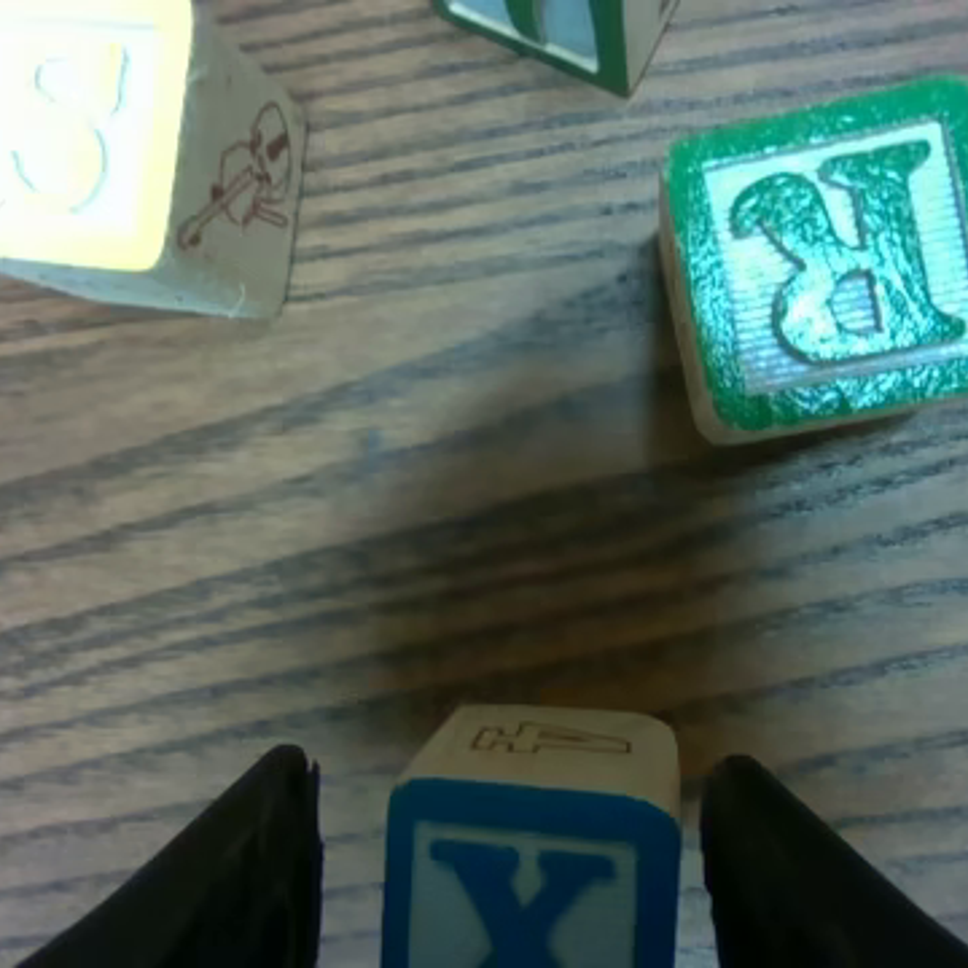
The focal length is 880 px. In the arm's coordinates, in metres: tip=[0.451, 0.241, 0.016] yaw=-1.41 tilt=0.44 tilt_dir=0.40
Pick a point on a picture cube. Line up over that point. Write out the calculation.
Picture cube: at (114, 133)
Spot straight below the gripper: (530, 800)
Offset right in the picture ≈ -0.044 m
Offset up in the picture ≈ 0.071 m
Picture right, in the arm's axes = (cos(yaw), sin(yaw)) = (cos(-1.41), sin(-1.41)) = (0.160, -0.987)
Picture up, in the arm's axes = (-sin(yaw), cos(yaw)) = (0.987, 0.160)
Move = offset right · picture right + offset up · picture up = -0.044 · (0.160, -0.987) + 0.071 · (0.987, 0.160) = (0.063, 0.055) m
New position = tip + move = (0.451, 0.241) + (0.063, 0.055) = (0.514, 0.296) m
Length of the move = √(0.063² + 0.055²) = 0.084 m
Lined up to begin with (within 0.02 m)? 0.084 ≥ 0.02, so no
